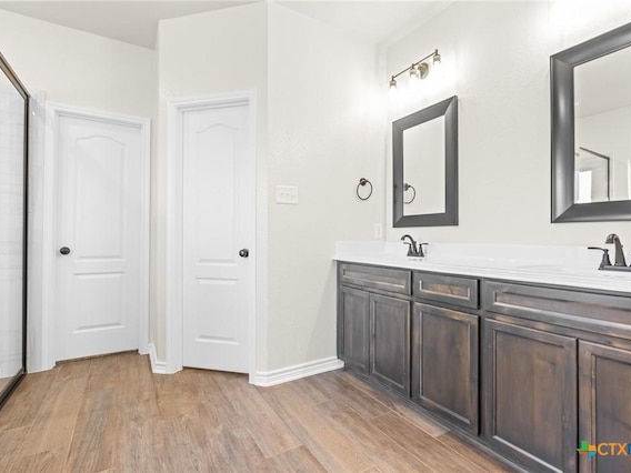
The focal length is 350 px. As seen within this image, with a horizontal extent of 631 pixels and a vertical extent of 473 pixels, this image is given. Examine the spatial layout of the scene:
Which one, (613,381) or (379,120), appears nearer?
(613,381)

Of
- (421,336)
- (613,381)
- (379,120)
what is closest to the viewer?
(613,381)

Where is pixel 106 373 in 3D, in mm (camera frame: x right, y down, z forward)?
(-1608, 1053, 2667)

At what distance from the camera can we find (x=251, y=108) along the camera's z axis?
256 centimetres

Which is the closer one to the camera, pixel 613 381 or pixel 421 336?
pixel 613 381

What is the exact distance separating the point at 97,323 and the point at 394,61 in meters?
3.41

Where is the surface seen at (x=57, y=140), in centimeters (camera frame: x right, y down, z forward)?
(-211, -79, 284)

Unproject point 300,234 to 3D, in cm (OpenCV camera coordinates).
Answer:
(-11, -1, 264)

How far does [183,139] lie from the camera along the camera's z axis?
275 centimetres

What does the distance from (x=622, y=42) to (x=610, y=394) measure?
1.57 metres

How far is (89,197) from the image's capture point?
2.98 metres

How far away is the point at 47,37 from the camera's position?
9.21ft

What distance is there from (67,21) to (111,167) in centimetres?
117

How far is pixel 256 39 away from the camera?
2.55 metres

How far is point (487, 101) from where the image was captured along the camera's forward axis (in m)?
2.20

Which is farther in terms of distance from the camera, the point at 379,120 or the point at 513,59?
the point at 379,120

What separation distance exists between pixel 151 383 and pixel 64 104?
7.64 feet

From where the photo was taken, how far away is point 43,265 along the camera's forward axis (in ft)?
8.97

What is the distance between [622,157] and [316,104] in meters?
1.92

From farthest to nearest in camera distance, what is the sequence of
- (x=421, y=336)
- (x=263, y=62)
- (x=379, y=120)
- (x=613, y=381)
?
(x=379, y=120) > (x=263, y=62) > (x=421, y=336) > (x=613, y=381)

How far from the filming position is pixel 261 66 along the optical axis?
253cm

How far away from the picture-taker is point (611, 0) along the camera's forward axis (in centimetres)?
166

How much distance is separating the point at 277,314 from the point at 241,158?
1.23 meters
